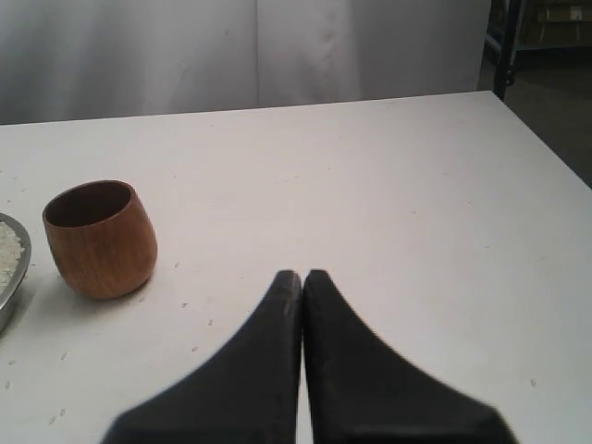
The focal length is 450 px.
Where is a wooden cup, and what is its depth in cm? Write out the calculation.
Location: (99, 231)
Endpoints: (82, 185), (122, 295)
Size in the image = √((122 − 82)² + (295 − 185)²) = 117 px
Real size ≈ 9.4 cm
Depth = focal length × real size ÷ size in the image = 450 × 9.4 ÷ 117 = 36.2 cm
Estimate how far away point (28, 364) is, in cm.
32.1
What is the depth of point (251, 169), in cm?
53.0
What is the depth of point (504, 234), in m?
0.413
